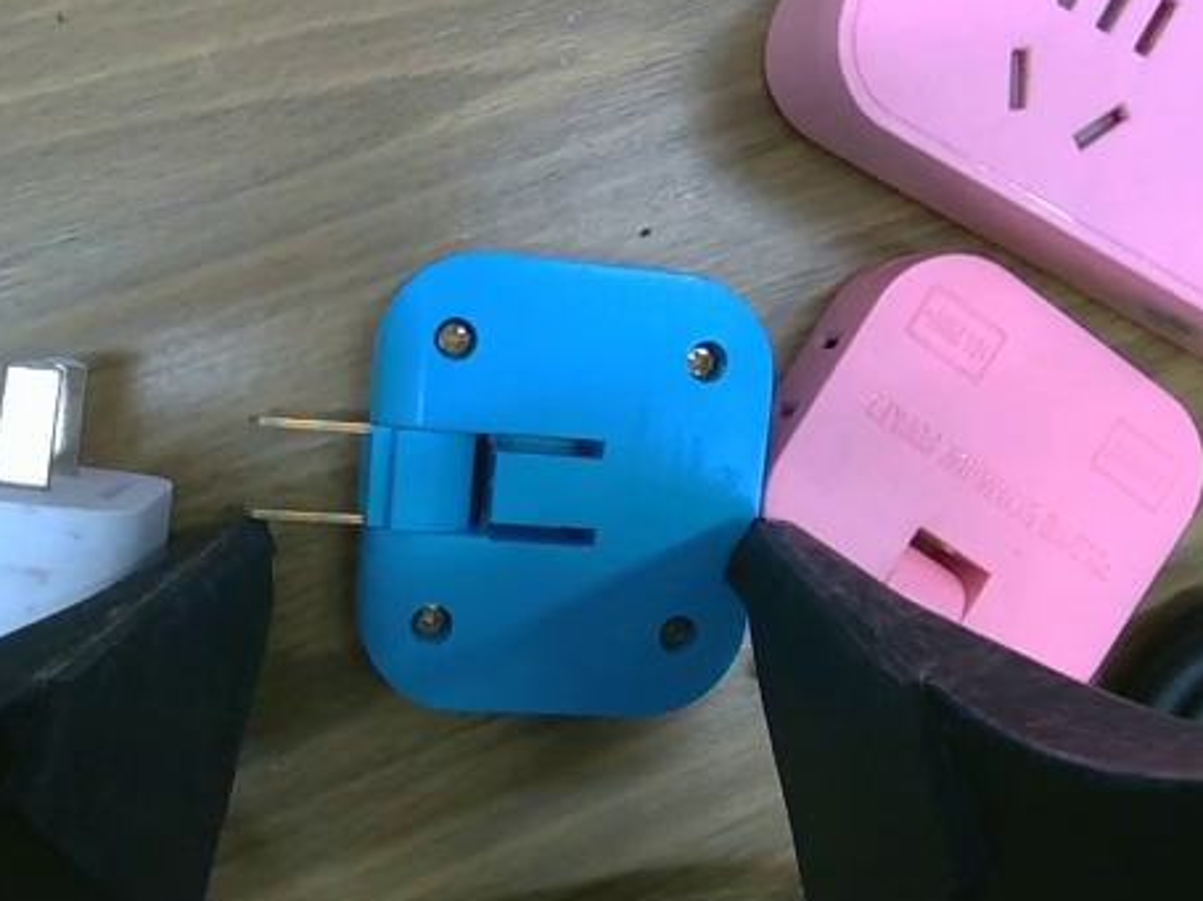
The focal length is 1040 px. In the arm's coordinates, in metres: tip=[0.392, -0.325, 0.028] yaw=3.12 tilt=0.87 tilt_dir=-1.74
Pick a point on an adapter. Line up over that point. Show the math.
Adapter: pixel (971, 450)
Spot straight below the gripper: (506, 539)
Error right in the picture ≈ 0.069 m
Error up in the picture ≈ 0.012 m
Picture right, in the arm's axes = (cos(yaw), sin(yaw)) = (cos(3.12), sin(3.12)) = (-1.000, 0.022)
Picture up, in the arm's axes = (-sin(yaw), cos(yaw)) = (-0.022, -1.000)
Move = error right × picture right + error up × picture up = 0.069 × (-1.000, 0.022) + 0.012 × (-0.022, -1.000) = (-0.069, -0.010) m
New position = tip + move = (0.392, -0.325) + (-0.069, -0.010) = (0.323, -0.335) m
Distance to move = √((-0.069)² + (-0.010)²) = 0.070 m
Lined up before the move (within 0.02 m)? 0.070 ≥ 0.02, so no
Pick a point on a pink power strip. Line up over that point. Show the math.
Pink power strip: pixel (1111, 54)
Spot straight below the gripper: (506, 539)
Error right in the picture ≈ 0.077 m
Error up in the picture ≈ 0.065 m
Picture right, in the arm's axes = (cos(yaw), sin(yaw)) = (cos(3.12), sin(3.12)) = (-1.000, 0.022)
Picture up, in the arm's axes = (-sin(yaw), cos(yaw)) = (-0.022, -1.000)
Move = error right × picture right + error up × picture up = 0.077 × (-1.000, 0.022) + 0.065 × (-0.022, -1.000) = (-0.078, -0.063) m
New position = tip + move = (0.392, -0.325) + (-0.078, -0.063) = (0.314, -0.388) m
Distance to move = √((-0.078)² + (-0.063)²) = 0.100 m
Lined up before the move (within 0.02 m)? 0.100 ≥ 0.02, so no
